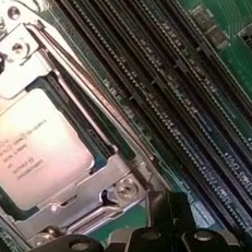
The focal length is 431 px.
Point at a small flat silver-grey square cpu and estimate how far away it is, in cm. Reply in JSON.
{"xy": [27, 153], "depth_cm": 17.1}
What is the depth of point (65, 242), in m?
0.109
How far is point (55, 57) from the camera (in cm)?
16.4
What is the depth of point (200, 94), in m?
0.155
